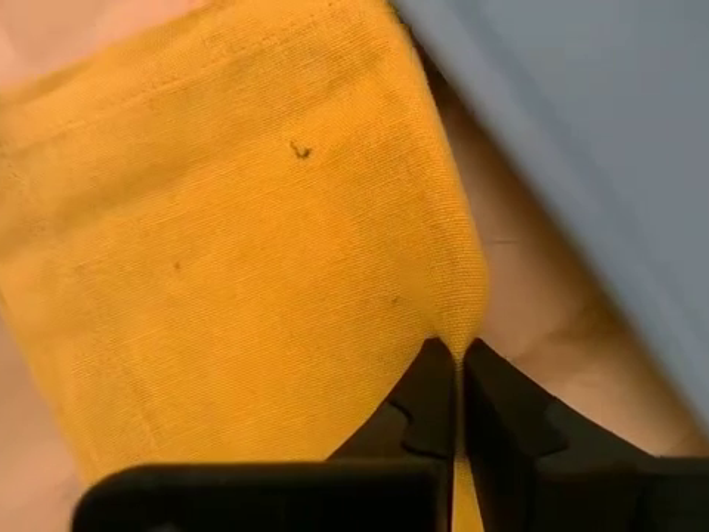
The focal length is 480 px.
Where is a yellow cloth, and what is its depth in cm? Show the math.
Position in the image: (195, 194)
Opposite edges: (6, 318), (452, 170)
Span in the image = √((452 - 6)² + (318 - 170)²) = 470 px
Real span ≈ 12.7 cm
Distance from the camera = focal length × real span / span in the image = 480 × 12.7 / 470 = 13.0 cm
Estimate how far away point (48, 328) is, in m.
0.128
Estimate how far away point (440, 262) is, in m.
0.123
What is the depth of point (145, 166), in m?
0.124
